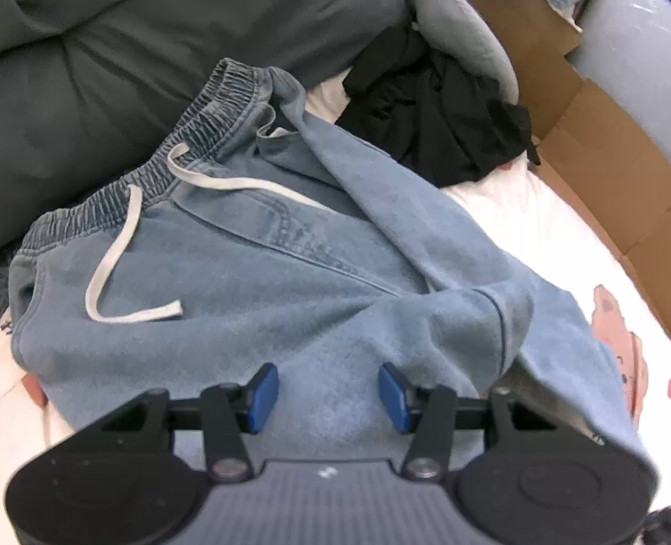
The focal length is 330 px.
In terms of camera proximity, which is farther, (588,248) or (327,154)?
(588,248)

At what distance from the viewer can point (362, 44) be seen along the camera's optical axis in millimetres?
360

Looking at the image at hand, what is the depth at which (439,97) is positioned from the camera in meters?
0.35

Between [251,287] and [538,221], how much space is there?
1.275 ft

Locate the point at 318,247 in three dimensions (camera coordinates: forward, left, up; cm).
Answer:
(24.1, 1.2, 1.9)

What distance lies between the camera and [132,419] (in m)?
0.07

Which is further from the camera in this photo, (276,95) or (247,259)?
(276,95)

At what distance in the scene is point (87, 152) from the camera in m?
0.24

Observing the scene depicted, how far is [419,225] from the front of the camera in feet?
0.80

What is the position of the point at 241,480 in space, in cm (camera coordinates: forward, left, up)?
(5.4, 1.9, -4.1)

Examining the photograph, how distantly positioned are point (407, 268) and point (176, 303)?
164 millimetres

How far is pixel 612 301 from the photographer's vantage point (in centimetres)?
37.2

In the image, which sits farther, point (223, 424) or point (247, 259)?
point (247, 259)

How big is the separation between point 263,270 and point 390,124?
0.25 meters

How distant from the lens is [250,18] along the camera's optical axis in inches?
10.54

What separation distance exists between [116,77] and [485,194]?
435 millimetres

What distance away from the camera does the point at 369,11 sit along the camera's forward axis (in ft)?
1.07

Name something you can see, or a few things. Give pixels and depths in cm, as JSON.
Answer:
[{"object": "white drawstring", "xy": [116, 250], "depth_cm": 22.0}, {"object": "dark grey padded jacket", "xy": [107, 76], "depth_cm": 21.5}]
